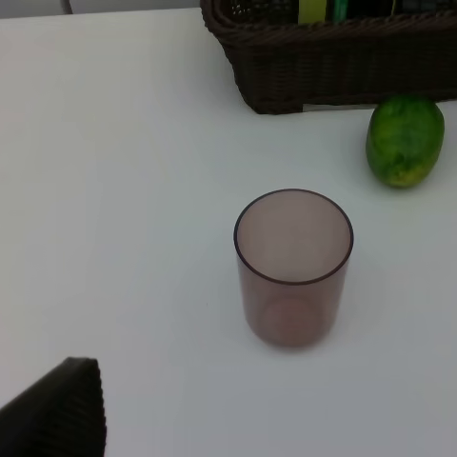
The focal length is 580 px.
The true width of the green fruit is 5.8 centimetres.
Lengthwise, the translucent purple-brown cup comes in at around 10.6 centimetres.
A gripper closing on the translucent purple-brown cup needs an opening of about 6.2 centimetres.
